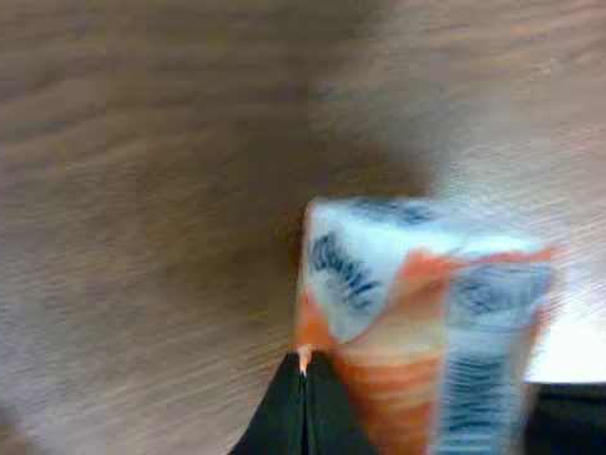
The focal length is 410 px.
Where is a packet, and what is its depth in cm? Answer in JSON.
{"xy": [427, 278], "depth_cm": 7.2}
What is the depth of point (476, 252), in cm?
7.2
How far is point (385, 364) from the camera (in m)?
0.076
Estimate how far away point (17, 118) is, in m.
0.082
